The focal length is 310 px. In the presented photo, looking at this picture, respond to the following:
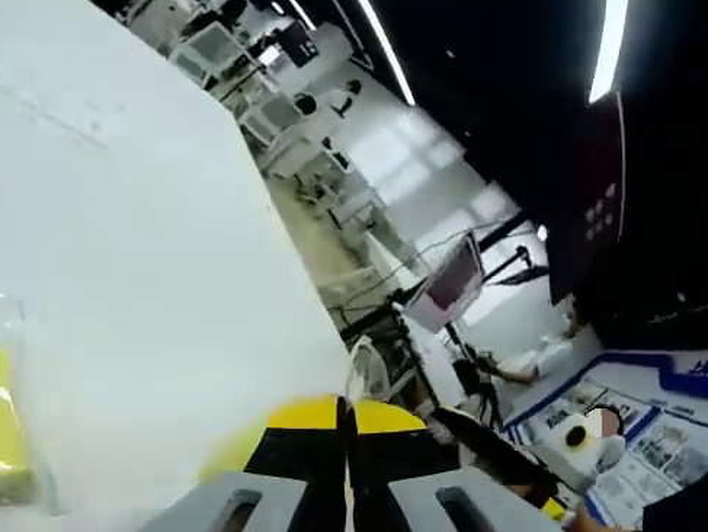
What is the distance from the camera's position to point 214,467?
0.653 feet

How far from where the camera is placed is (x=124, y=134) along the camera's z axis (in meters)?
0.333

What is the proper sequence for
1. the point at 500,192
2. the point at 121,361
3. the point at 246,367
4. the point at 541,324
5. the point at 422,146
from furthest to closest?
the point at 422,146 > the point at 500,192 > the point at 541,324 > the point at 246,367 > the point at 121,361

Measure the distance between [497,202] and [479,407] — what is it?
13.339ft

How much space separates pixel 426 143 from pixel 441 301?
5.079m

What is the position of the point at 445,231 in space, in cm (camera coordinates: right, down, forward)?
(148.3, -54.4, 480.9)

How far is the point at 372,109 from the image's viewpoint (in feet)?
18.534

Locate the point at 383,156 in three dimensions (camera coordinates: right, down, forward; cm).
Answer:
(54.1, -200.9, 539.0)

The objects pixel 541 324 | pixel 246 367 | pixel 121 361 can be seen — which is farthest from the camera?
pixel 541 324

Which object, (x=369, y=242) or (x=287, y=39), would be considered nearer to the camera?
(x=369, y=242)

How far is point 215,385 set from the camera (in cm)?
26.6

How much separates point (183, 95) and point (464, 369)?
1679 millimetres

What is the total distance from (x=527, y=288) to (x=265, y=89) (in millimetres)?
4620

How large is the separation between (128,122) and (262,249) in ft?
1.107

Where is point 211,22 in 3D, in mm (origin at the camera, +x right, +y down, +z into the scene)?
(-1148, -1963, 1705)

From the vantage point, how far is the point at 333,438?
0.261 ft

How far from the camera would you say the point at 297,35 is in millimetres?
2786

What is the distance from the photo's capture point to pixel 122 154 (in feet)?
1.028

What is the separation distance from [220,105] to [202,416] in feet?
3.228

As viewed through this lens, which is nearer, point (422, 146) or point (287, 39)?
point (287, 39)

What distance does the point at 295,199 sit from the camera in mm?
4235

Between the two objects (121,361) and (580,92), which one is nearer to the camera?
(121,361)

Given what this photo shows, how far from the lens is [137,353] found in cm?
20.5
